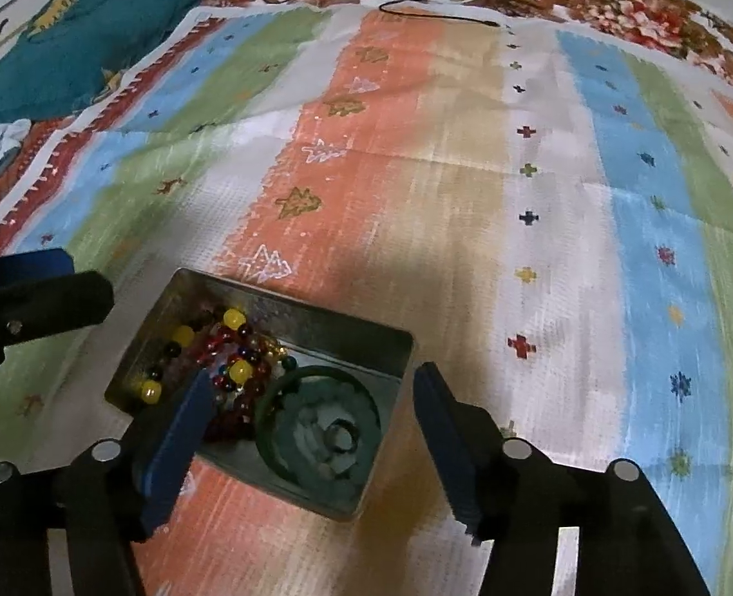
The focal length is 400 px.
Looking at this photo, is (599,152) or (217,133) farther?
(217,133)

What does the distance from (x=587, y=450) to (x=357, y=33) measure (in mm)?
569

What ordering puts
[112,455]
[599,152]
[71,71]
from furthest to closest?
1. [71,71]
2. [599,152]
3. [112,455]

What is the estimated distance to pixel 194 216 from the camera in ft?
1.048

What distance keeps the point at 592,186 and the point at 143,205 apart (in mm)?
422

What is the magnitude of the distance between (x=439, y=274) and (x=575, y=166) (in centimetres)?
18.4

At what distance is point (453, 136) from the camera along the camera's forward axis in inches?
13.88

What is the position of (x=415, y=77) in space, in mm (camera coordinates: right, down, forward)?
(65, -260, 419)

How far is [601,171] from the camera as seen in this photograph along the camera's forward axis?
1.034ft

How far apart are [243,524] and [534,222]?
29.4 cm

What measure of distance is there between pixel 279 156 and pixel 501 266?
228 millimetres

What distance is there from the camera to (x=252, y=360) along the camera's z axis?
23.0 cm

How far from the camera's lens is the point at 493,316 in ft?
0.833

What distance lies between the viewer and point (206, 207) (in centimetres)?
32.5

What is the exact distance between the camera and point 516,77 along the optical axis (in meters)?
0.417

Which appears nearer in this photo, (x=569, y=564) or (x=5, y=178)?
(x=569, y=564)

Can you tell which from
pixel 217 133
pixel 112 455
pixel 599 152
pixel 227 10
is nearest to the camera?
pixel 112 455

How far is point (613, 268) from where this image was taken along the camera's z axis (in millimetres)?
267

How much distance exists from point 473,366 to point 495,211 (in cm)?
13.4

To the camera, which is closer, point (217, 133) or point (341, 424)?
point (341, 424)

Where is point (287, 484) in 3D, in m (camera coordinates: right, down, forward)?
(-0.042, 0.107, 0.206)

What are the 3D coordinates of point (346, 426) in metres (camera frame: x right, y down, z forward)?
(-0.010, 0.073, 0.219)

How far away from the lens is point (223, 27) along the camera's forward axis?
1.877 feet
